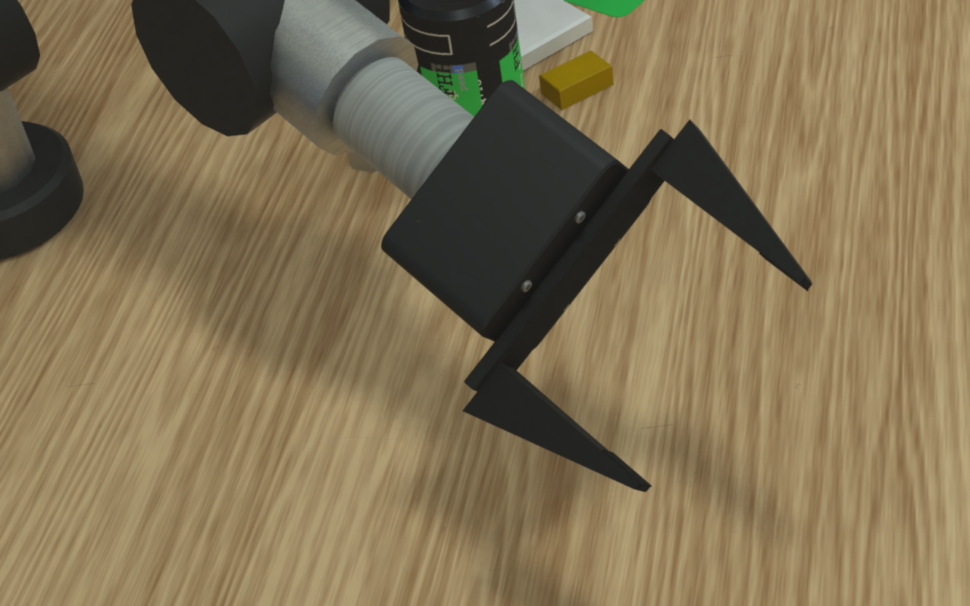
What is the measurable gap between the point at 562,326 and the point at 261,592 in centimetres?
22.4

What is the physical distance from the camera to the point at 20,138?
0.989 meters

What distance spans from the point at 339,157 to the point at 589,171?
16.68 inches

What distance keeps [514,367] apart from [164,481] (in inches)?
10.41

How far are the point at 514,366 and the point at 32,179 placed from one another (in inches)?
17.59

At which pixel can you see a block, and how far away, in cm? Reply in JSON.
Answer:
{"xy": [576, 79], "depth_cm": 103.5}

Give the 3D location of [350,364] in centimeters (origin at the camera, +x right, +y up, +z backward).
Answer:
(-7.4, -3.4, -89.7)

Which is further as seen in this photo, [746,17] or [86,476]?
[746,17]

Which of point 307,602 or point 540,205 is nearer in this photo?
point 540,205

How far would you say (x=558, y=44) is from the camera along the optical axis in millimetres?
1081

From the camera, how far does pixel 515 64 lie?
960mm

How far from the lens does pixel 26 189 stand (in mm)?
989

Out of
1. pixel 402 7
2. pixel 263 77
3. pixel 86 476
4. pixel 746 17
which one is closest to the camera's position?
pixel 263 77

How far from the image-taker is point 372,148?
0.684 meters

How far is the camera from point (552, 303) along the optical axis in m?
0.656

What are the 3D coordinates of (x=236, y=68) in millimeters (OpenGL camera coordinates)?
(-105, 99, -695)

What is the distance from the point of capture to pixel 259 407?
0.882m

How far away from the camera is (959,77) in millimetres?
1015
